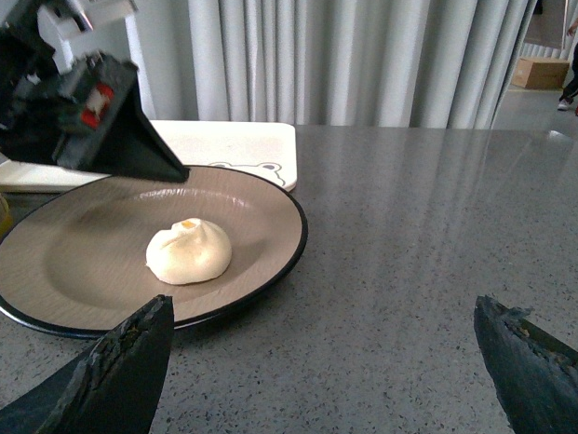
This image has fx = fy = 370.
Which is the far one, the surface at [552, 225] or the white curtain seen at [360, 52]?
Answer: white curtain seen at [360, 52]
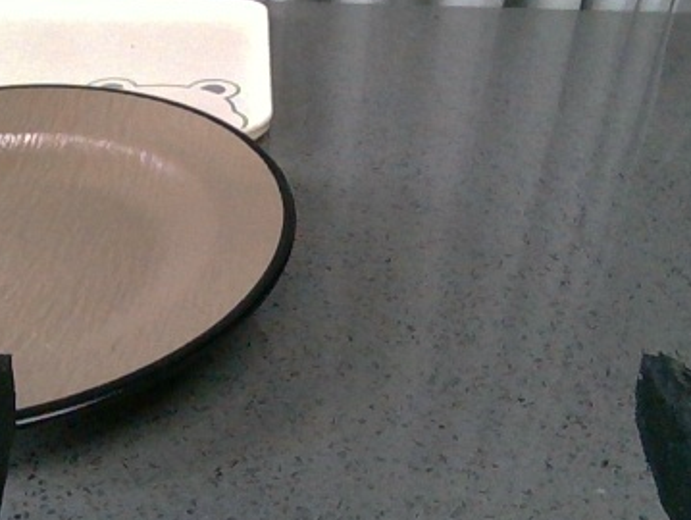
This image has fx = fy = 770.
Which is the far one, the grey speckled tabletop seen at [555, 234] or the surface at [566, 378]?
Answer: grey speckled tabletop seen at [555, 234]
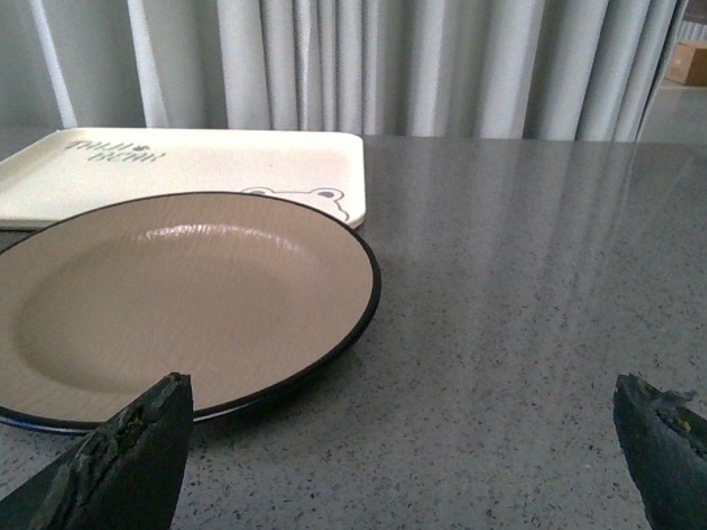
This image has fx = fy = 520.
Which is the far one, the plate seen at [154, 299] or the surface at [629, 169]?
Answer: surface at [629, 169]
